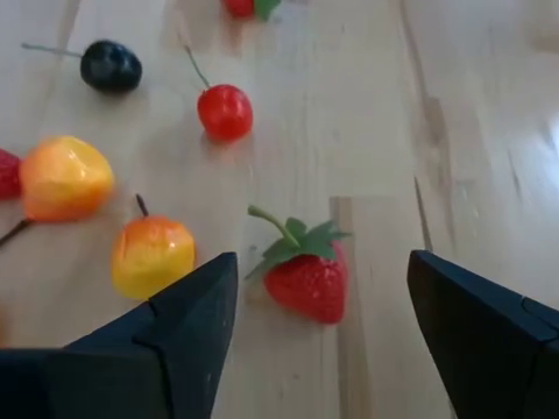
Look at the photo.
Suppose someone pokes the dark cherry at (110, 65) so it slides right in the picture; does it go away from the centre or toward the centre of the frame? toward the centre
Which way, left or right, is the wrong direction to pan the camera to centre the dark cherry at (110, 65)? right
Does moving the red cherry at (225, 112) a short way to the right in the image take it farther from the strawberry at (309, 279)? no
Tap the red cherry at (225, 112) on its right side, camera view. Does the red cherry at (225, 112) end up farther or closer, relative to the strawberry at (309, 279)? farther
